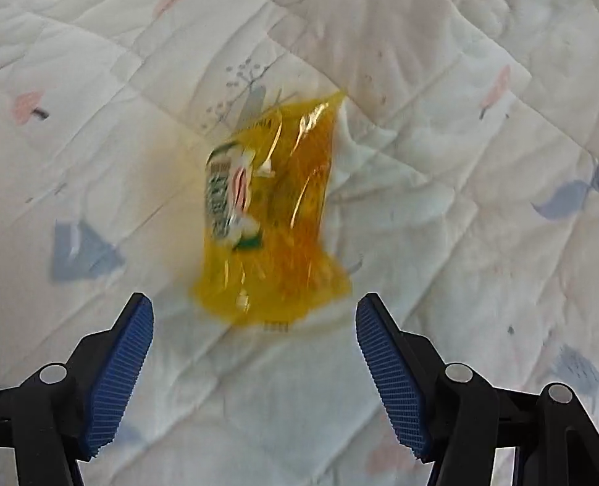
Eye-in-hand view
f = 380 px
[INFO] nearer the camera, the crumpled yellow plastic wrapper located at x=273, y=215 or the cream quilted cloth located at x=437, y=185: the crumpled yellow plastic wrapper
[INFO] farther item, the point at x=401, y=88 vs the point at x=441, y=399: the point at x=401, y=88
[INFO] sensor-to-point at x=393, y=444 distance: 14.9cm
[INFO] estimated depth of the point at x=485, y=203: 19.1cm
